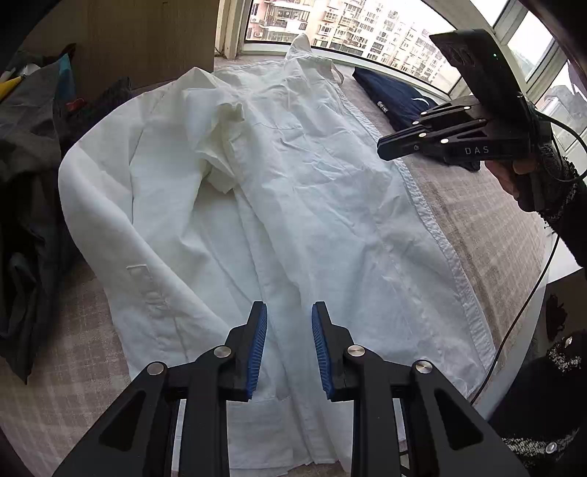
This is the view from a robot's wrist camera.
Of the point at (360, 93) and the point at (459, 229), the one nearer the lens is the point at (459, 229).
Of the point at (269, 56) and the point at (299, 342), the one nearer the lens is the point at (299, 342).
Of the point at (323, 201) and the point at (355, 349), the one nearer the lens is the point at (355, 349).
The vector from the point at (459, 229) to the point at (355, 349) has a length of 0.28m.
